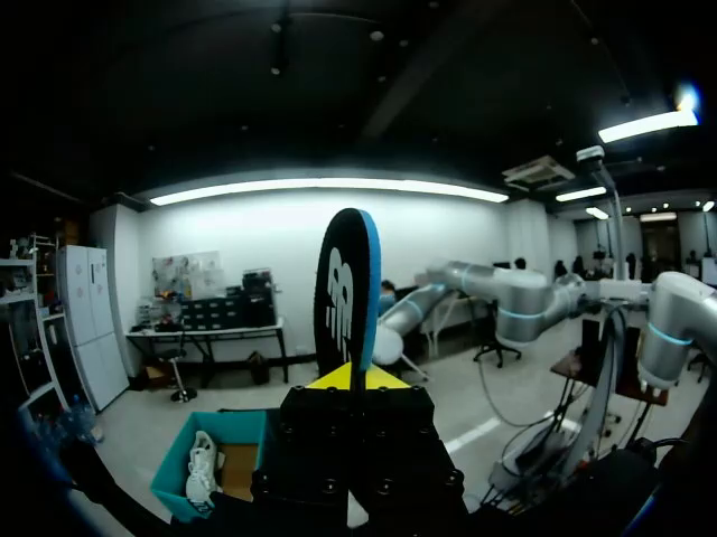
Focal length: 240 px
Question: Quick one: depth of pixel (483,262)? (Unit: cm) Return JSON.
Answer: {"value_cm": 403.6}

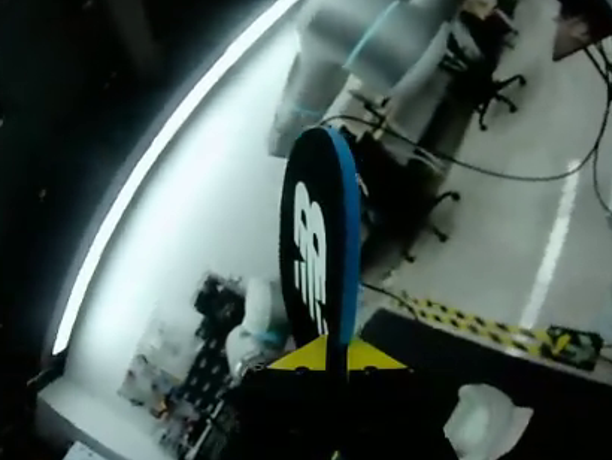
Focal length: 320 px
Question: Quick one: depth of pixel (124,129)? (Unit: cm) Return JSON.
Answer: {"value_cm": 269.8}

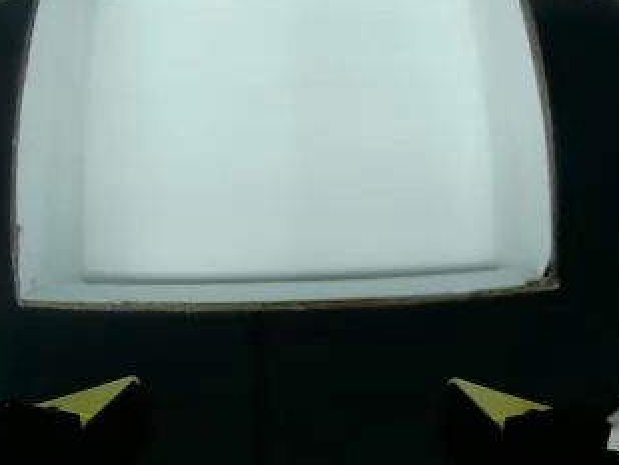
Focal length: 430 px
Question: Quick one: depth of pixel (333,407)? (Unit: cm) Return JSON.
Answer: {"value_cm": 35.2}

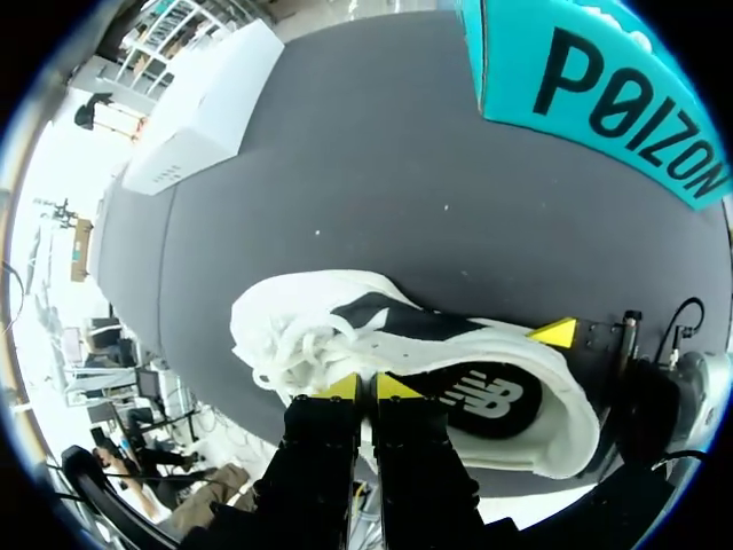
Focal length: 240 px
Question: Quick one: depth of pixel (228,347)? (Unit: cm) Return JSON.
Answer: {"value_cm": 27.1}

